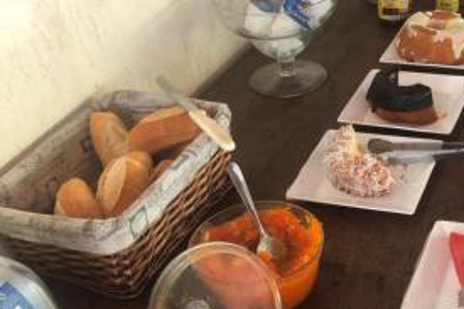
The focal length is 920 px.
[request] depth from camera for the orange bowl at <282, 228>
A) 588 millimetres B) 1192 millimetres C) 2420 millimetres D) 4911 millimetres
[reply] B) 1192 millimetres
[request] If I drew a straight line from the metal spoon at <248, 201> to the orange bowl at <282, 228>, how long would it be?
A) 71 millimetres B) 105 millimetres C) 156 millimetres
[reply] A) 71 millimetres
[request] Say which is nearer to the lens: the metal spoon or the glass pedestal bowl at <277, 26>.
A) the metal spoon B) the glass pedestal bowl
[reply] A) the metal spoon
